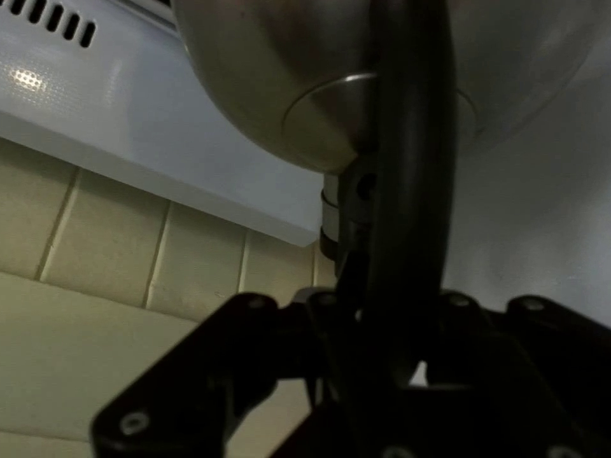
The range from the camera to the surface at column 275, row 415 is 43.7 cm.
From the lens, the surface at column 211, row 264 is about 44.4 cm away.
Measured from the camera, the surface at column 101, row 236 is 39.1 cm away.
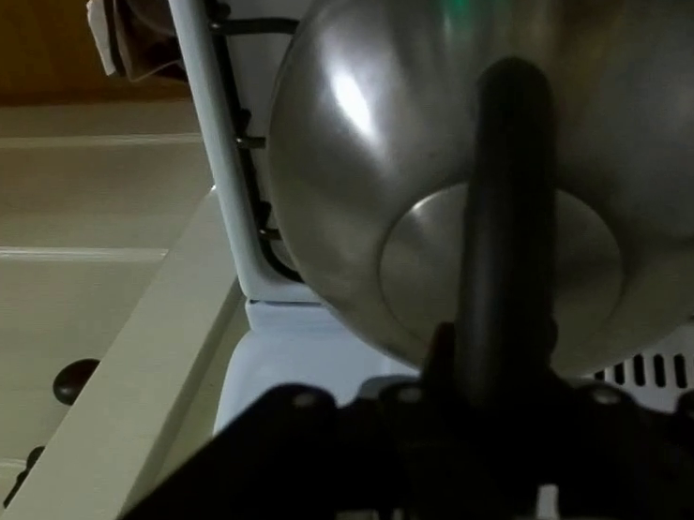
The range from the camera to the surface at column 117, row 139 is 134.1 cm.
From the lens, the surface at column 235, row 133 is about 37.5 cm away.
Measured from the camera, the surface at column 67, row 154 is 131.4 cm away.
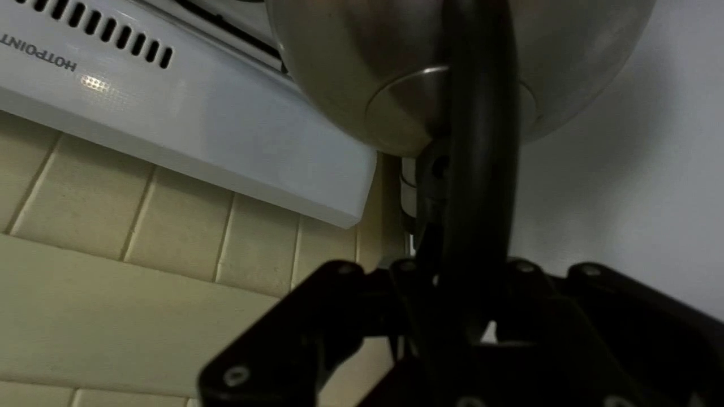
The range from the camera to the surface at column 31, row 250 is 33.6 cm.
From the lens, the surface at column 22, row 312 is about 31.7 cm away.
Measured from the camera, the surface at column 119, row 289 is 36.2 cm away.
